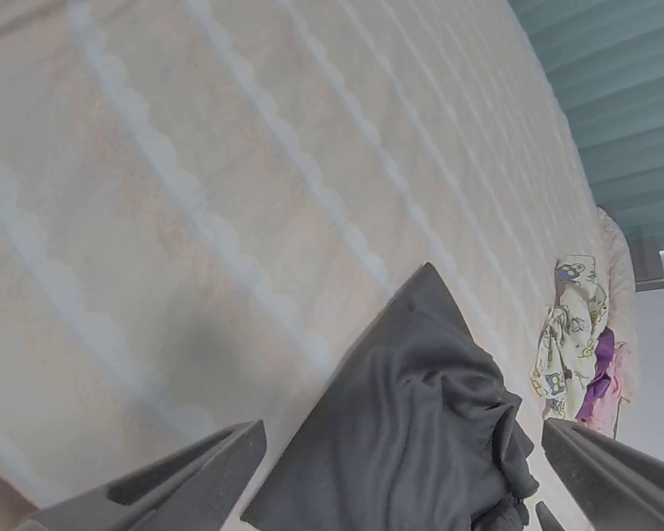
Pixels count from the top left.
If you measured from the camera, would pixel x=307, y=395 or pixel x=411, y=36 be closer?
pixel x=307, y=395
From where the camera stands, is pixel x=624, y=222 or pixel x=258, y=519 closer?
pixel x=258, y=519
Pixel x=288, y=91 is how far from the camera? Use centimeters.
20.5
Give the depth of pixel x=341, y=284 relative to the camera. Use centimeters.
20.8
